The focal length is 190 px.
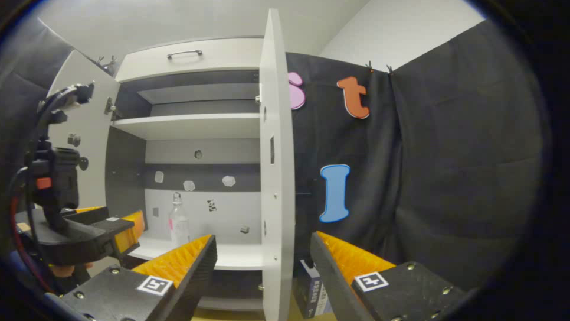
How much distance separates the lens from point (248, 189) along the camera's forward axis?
2.406 ft

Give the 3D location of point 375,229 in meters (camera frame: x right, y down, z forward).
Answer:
(0.464, 0.388, 0.805)

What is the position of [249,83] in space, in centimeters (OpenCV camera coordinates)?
(-11.5, -30.3, 58.8)

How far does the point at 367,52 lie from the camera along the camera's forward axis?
1.226 metres

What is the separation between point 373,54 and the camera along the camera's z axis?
1169mm

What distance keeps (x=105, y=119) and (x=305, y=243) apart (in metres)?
0.951

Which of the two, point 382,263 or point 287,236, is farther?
point 287,236

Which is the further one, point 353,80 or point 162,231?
point 353,80

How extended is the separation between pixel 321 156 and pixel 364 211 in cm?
36.3

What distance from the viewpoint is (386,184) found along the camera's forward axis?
824mm

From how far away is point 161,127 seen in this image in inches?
19.20

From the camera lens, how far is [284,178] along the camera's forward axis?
0.191 m

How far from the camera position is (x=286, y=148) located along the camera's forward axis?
19.5 cm

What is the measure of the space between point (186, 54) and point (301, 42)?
6.370ft

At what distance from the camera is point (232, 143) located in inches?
28.95

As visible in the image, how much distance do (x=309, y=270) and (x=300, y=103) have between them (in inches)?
31.07
